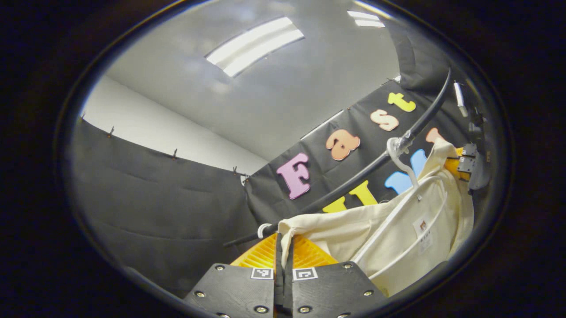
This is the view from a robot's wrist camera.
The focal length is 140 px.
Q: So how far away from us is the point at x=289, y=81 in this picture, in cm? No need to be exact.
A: about 168 centimetres
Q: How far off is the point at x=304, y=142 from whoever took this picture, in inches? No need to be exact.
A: about 46 inches
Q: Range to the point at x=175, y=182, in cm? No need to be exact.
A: about 75 centimetres
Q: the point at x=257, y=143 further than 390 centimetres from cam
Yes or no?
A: no
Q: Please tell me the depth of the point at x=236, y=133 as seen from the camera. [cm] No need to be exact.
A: about 235 centimetres
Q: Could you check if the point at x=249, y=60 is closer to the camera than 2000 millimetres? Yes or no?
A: yes
